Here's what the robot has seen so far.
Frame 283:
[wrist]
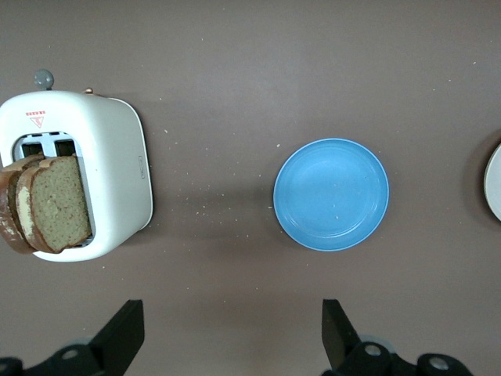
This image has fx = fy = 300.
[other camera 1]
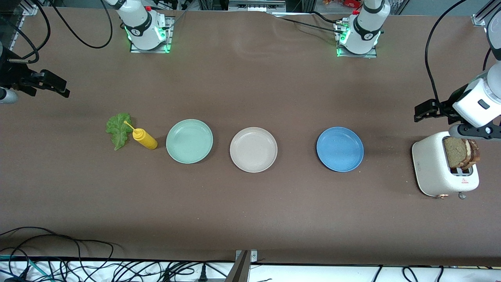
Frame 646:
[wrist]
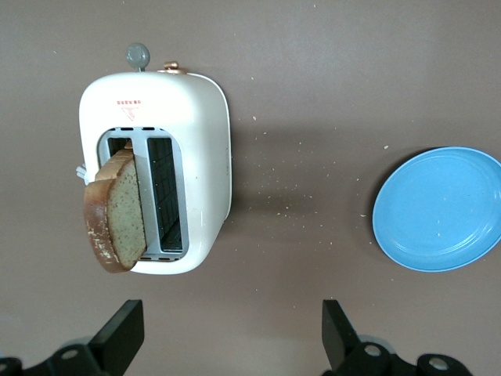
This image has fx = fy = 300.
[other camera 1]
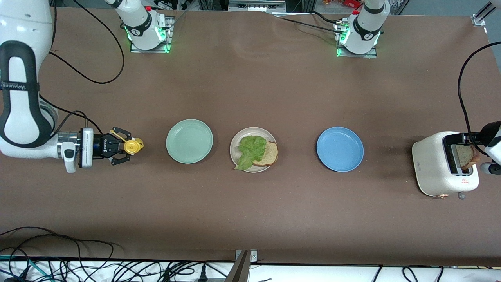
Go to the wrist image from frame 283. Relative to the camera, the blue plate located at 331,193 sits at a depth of 53.9 cm.
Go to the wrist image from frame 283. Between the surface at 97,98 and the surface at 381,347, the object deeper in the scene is the surface at 97,98.
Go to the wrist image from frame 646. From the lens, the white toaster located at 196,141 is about 30.0 cm away.
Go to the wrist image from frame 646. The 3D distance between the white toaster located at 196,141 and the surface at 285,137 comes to 18.5 cm.
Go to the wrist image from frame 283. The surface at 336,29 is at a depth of 49.2 cm.
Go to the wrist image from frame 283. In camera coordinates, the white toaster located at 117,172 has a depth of 41.3 cm.
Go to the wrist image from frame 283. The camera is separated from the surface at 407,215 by 55.1 cm.
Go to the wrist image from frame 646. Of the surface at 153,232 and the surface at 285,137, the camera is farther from the surface at 285,137.
